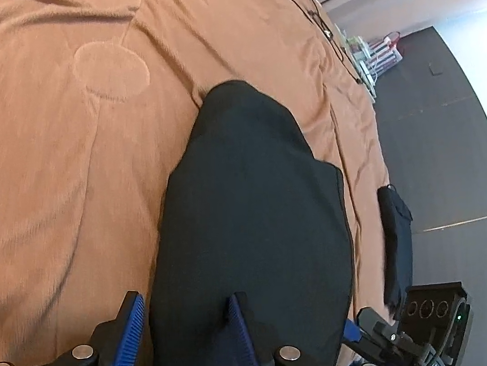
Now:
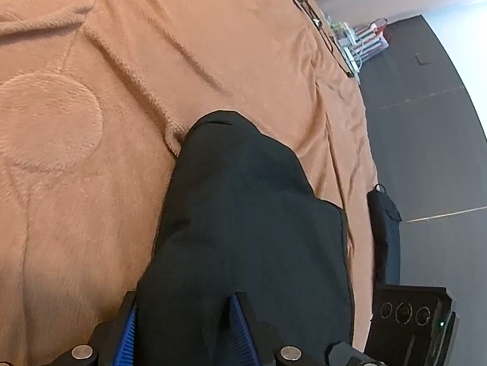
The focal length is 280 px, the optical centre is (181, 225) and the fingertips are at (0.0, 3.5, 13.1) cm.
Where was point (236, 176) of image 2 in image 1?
[242, 125]
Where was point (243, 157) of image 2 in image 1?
[249, 110]
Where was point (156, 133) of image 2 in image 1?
[185, 91]
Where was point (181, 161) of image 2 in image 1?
[201, 112]
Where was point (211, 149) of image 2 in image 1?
[224, 104]
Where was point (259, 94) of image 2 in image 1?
[268, 82]
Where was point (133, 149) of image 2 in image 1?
[170, 96]
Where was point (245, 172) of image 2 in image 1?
[250, 123]
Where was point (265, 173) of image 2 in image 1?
[267, 124]
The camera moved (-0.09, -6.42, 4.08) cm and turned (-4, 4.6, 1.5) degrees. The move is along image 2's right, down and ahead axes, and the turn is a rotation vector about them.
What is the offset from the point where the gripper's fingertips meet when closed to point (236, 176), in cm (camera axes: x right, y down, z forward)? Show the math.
Same point in image 1: (242, 125)
Lens distortion: too large to triangulate
Estimated depth: about 14.5 cm
Right of the camera = (x - centre x) * depth / focal length = (236 - 181) * 14.5 / 280 = 2.8 cm
Down from the camera = (y - centre y) * depth / focal length = (176 - 225) * 14.5 / 280 = -2.5 cm
Offset = (right, down, depth) - fingertips = (2.8, -2.5, 14.5) - (0.0, 3.5, 13.1) = (2.8, -6.0, 1.4) cm
Between the fingers? no
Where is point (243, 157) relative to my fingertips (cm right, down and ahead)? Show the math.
Same point in image 1: (249, 110)
Lens distortion: too large to triangulate
Estimated depth: about 15.1 cm
Right of the camera: about 3.5 cm
Down from the camera: about -3.8 cm
Offset = (right, down, depth) - fingertips = (3.5, -3.8, 15.1) - (0.0, 3.5, 13.1) = (3.5, -7.3, 2.0) cm
Between the fingers? no
